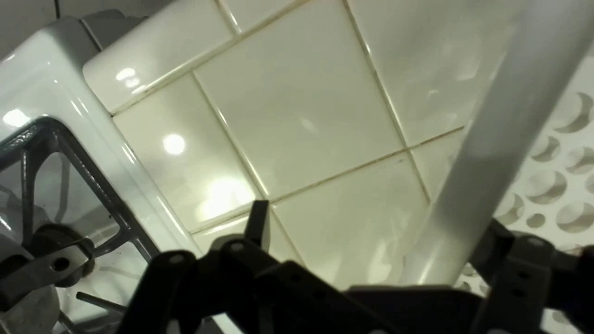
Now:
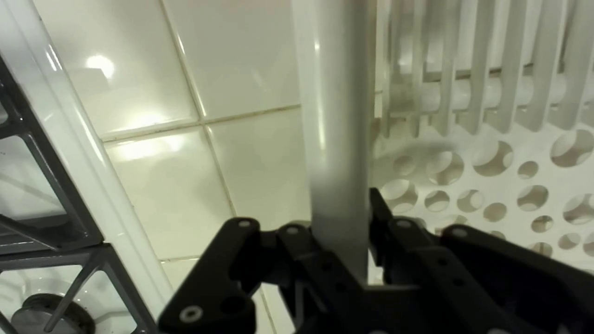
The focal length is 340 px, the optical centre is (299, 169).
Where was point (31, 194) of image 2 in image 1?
hidden
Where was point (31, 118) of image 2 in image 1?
[136, 225]
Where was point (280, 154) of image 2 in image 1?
[341, 216]
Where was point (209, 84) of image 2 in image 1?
[267, 170]
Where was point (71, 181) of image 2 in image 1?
hidden
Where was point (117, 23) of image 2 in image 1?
[187, 140]
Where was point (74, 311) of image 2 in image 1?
out of view
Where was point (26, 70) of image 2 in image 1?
[127, 189]
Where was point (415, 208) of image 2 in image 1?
hidden
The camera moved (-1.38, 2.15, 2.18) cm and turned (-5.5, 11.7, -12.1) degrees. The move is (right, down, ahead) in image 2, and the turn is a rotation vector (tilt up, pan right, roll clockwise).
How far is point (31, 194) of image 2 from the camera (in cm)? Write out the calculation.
Match in image 1: hidden, so can't triangulate
Depth by eye ~ 31.8 cm
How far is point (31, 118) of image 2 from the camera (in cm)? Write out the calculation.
Match in image 1: (136, 225)
Lens distortion: small
Corrected for the turn = (136, 225) rotated by (5.5, -11.7, 12.1) degrees = (36, 150)
Disparity in y = 150 - 118 = 32 px
Pixels from centre = 150 - 169 = -19 px
Depth = (focal length * move down - pixels from centre * move ahead) / disparity = (340 * 2.15 - (-19) * 2.18) / 32 = (731 - (-41.42)) / 32 = 772.42 / 32 = 24.1 cm
